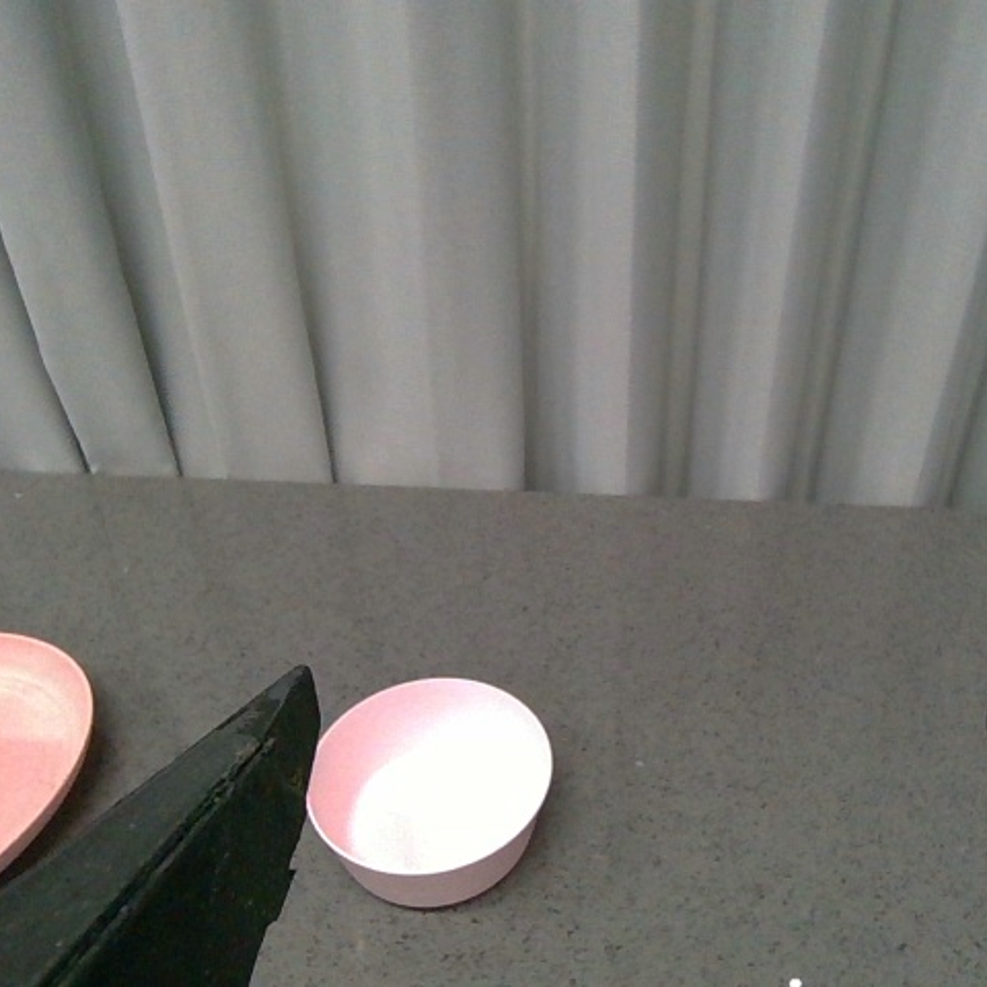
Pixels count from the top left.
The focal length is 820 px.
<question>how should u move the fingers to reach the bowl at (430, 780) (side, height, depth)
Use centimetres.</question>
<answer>Left by 8.6 cm, down by 28.9 cm, forward by 23.8 cm.</answer>
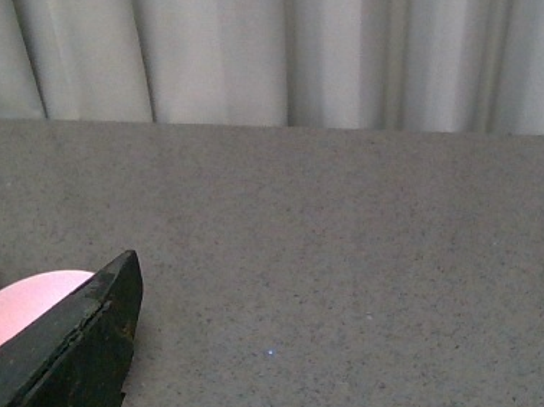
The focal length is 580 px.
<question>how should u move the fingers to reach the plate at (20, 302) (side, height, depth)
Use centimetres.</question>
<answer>Left by 23.5 cm, down by 25.8 cm, forward by 23.5 cm.</answer>
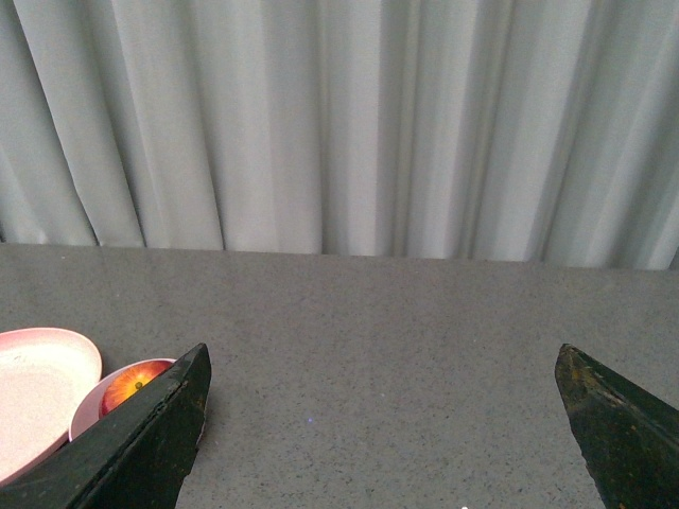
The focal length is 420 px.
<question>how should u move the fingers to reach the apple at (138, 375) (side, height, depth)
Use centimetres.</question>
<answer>Left by 19.8 cm, down by 22.2 cm, forward by 21.0 cm.</answer>
